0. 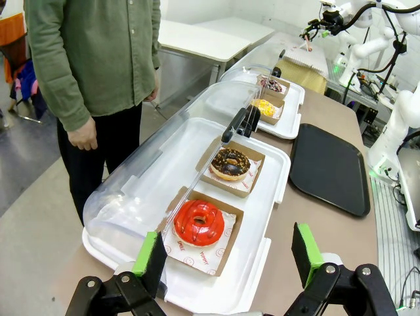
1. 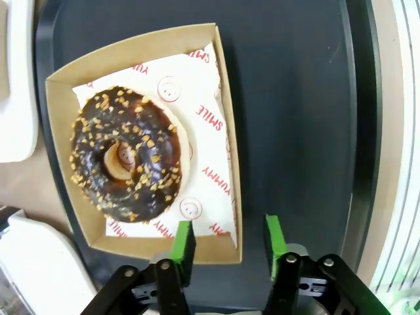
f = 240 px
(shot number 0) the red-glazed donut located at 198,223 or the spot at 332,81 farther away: spot at 332,81
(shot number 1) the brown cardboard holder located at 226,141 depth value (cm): 14.5
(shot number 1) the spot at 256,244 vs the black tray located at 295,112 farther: spot at 256,244
